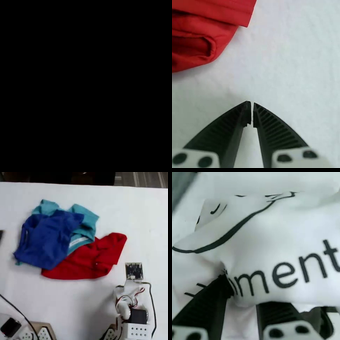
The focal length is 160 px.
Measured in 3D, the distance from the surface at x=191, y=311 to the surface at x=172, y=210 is 29.9 cm.
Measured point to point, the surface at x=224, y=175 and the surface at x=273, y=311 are 29.9 cm apart.
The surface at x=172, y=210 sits 32.7 cm from the camera.
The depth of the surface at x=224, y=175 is 31.6 cm.
